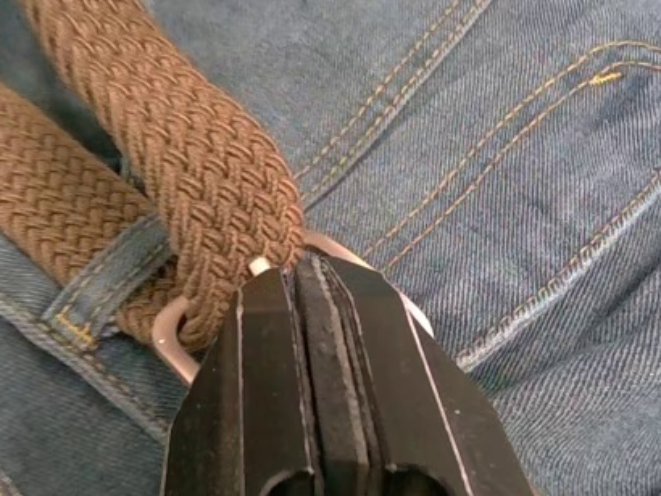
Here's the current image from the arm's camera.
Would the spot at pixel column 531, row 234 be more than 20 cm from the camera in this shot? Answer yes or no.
no
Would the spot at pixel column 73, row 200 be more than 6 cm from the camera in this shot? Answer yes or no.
yes
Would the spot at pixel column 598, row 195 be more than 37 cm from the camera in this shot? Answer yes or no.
no
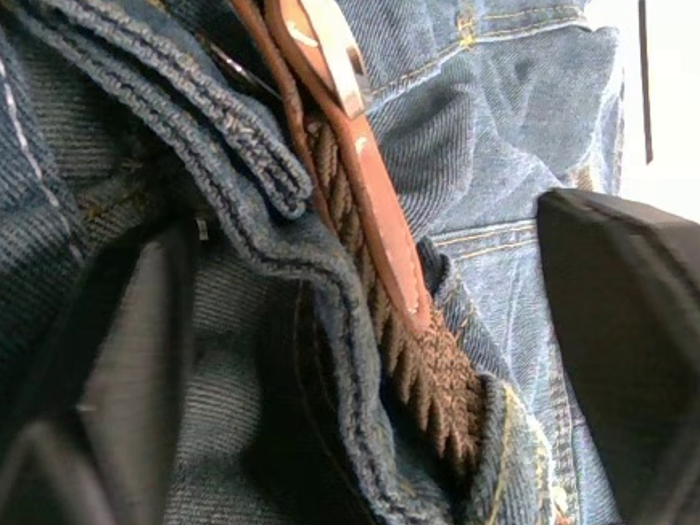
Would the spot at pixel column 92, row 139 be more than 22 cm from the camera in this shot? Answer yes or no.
no
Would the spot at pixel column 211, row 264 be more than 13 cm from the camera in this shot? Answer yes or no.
no
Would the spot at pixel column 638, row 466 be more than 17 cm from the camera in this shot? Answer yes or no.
no
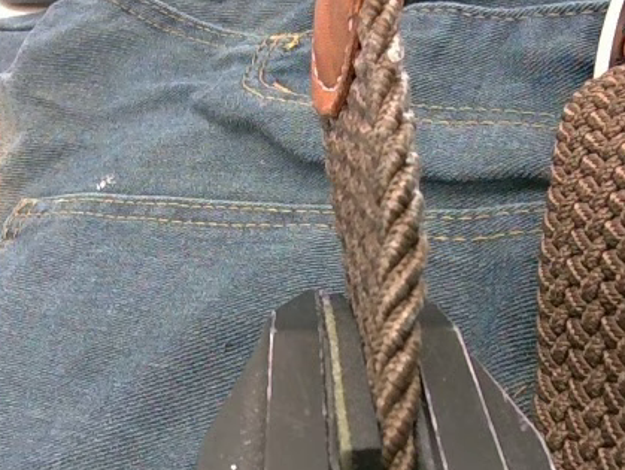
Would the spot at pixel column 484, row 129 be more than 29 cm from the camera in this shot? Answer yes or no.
no
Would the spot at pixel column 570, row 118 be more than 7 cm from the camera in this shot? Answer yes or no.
yes
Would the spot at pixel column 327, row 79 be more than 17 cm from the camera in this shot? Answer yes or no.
no
